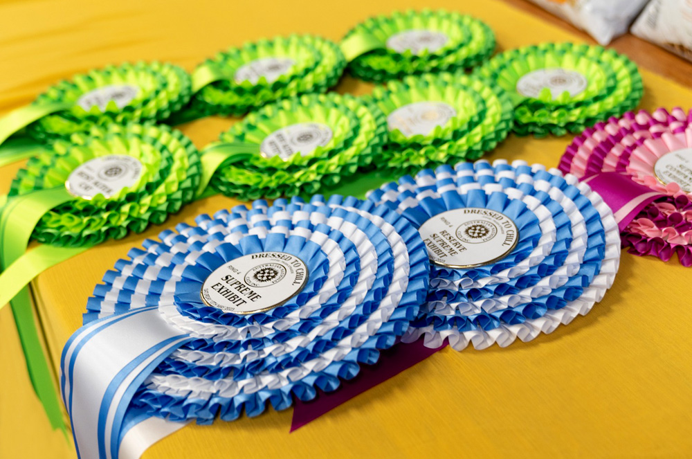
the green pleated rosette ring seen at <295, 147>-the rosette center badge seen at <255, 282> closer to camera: The rosette center badge
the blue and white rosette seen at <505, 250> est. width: 16.7 cm
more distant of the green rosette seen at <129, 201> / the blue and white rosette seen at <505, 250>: The green rosette
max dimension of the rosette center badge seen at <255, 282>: 6.9 cm
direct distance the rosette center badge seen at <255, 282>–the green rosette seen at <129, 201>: 18.7 cm
